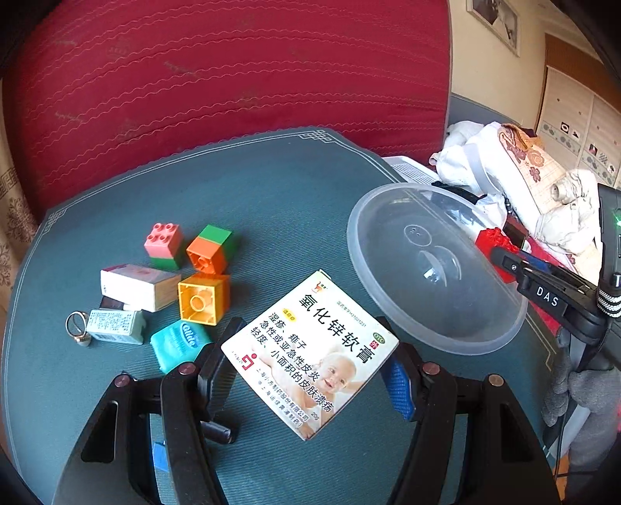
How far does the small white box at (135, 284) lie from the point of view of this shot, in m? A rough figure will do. Approximately 0.17 m.
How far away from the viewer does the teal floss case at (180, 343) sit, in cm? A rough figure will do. Approximately 17 cm.
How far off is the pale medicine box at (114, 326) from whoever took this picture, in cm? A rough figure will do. Approximately 16 cm.
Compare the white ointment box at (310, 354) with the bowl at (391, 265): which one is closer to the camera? The white ointment box.
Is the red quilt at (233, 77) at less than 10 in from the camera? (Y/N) N.
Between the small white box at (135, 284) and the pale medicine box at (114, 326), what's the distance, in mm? Approximately 50 mm.
